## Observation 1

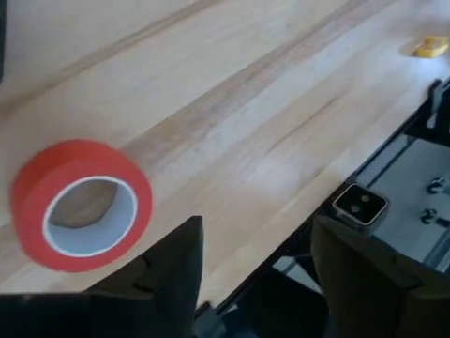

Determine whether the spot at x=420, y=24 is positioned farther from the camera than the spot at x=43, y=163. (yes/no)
Yes.
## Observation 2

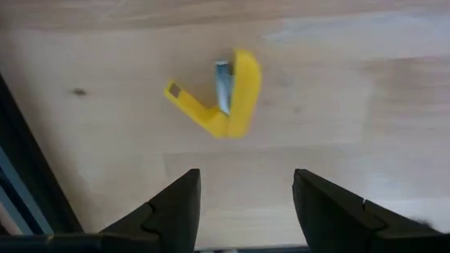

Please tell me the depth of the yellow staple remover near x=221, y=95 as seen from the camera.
~4.8 in.
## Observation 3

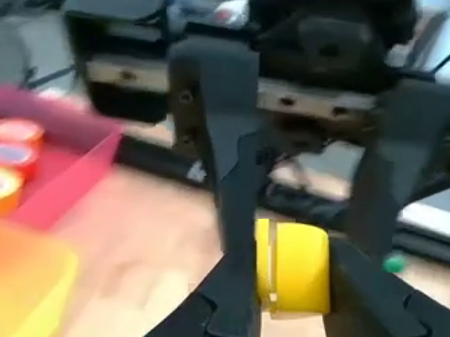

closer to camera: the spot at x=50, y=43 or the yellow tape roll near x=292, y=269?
The yellow tape roll near x=292, y=269.
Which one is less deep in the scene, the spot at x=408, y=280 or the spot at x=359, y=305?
The spot at x=359, y=305.
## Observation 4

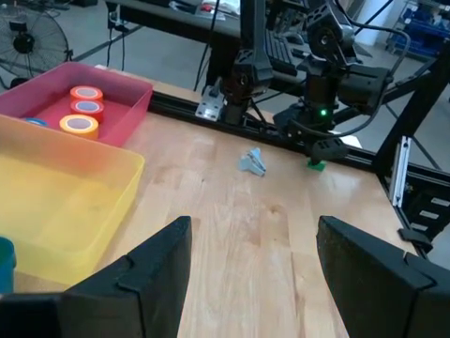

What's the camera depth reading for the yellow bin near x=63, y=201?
~16.4 in.
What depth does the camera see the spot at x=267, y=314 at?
~14.0 in.
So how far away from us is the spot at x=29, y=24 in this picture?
~84.1 in.
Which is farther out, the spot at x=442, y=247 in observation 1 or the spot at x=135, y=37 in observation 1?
The spot at x=442, y=247 in observation 1.
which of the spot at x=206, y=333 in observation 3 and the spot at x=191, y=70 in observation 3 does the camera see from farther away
The spot at x=191, y=70 in observation 3.
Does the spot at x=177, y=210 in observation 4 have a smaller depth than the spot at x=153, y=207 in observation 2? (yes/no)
No.
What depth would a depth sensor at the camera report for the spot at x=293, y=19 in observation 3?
~6.2 in.
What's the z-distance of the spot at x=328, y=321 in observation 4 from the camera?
~14.5 in.
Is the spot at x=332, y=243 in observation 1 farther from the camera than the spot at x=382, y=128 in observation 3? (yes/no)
No.
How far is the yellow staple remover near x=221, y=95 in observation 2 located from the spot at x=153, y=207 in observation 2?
~2.6 in.
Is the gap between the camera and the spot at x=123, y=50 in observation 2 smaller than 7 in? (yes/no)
Yes.
